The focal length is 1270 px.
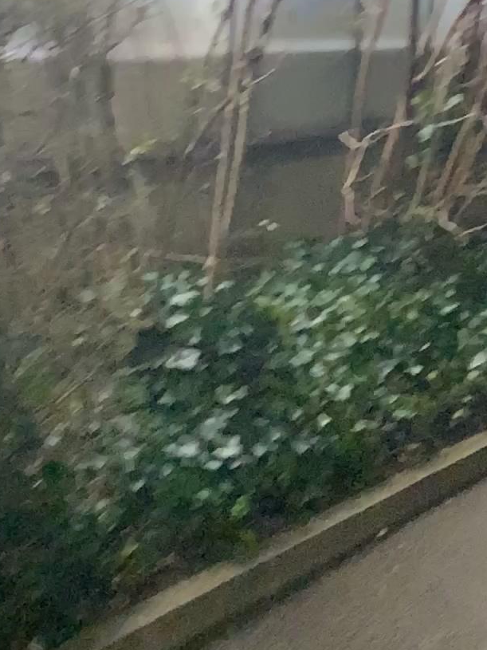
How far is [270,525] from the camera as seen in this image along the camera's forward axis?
3.47 metres

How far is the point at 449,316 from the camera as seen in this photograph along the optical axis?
184 inches

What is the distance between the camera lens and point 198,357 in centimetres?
364

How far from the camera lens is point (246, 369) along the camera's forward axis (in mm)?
3735

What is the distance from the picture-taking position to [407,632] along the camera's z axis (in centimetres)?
312

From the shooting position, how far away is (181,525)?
128 inches
